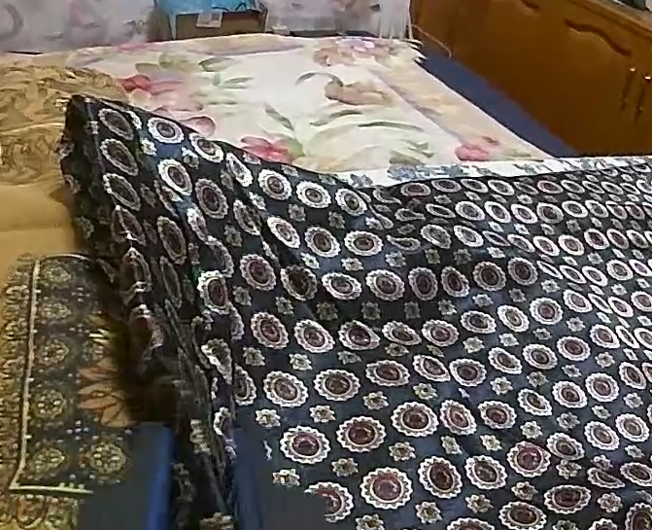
Seen from the camera, the point at (471,447) lies at a depth of 21 centimeters.
The distance from the camera to the point at (527,4) is 173 centimeters.
Measured in 3D, the distance from the point at (527,4) to the point at (471,447) is 188 centimeters.
Measured in 3D, the distance from the point at (502,64) to the point at (581,408) is 191 centimeters.
distance from the point at (592,113) to the point at (126,303) is roughly 175 centimeters
